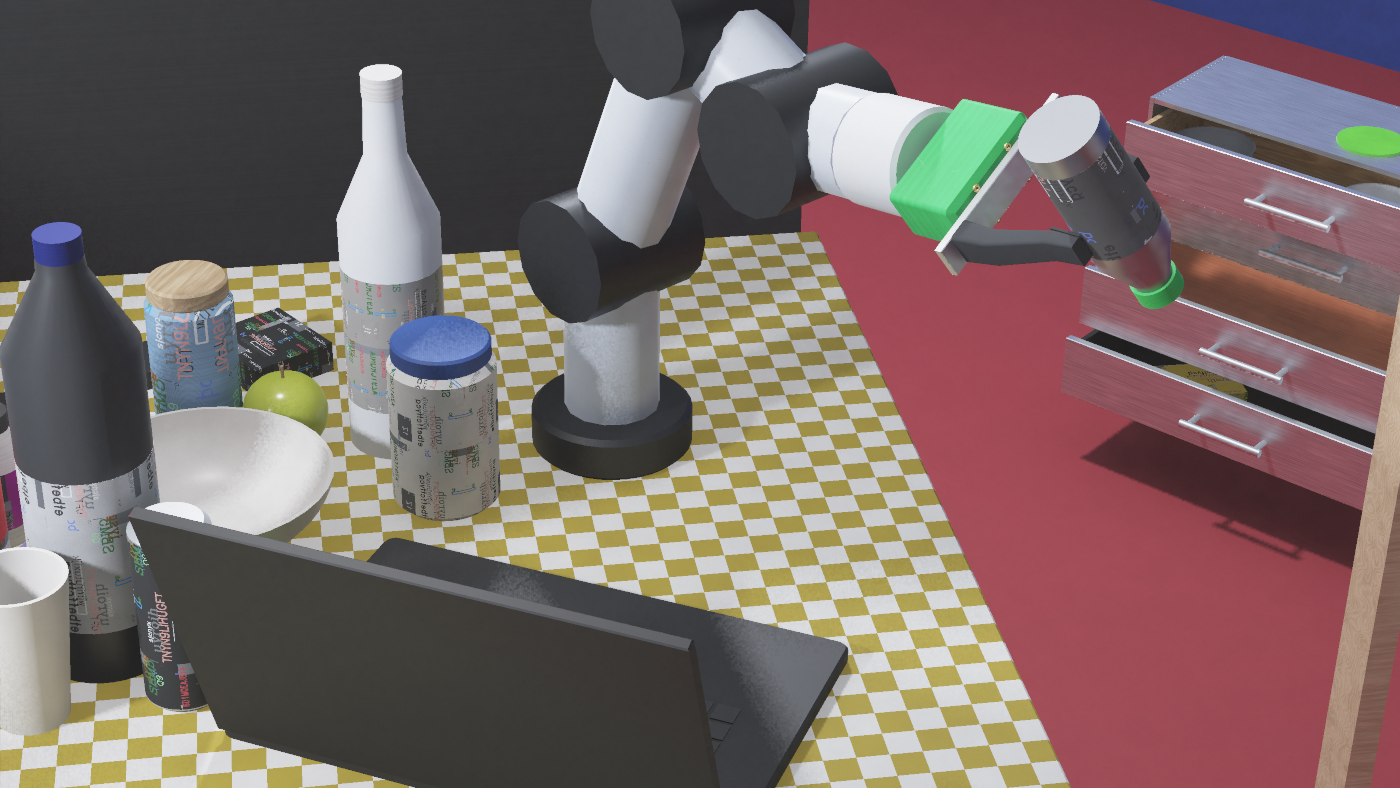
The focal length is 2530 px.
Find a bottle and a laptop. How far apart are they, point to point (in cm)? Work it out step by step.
Bottle: at (81, 444), depth: about 158.3 cm
Laptop: at (479, 667), depth: about 144.9 cm
Difference across the image: about 28.9 cm
Depth difference = 158.3 - 144.9 = 13.4 cm
Distance = sqrt(difference across the image^2 + depth difference^2) = sqrt(28.9^2 + 13.4^2) = 31.9 cm
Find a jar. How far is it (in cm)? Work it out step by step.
Pixel: (192, 337)
Edges: (184, 260), (197, 407)
Span in pixels = sqrt((197 - 184)^2 + (407 - 260)^2) = 148 px
Real span: about 11.0 cm
Depth = focal length * real span / span in pixels = 2530 * 11.0 / 148 = 188.0 cm
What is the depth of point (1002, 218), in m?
4.28
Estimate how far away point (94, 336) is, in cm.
156.5
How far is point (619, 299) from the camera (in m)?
1.83
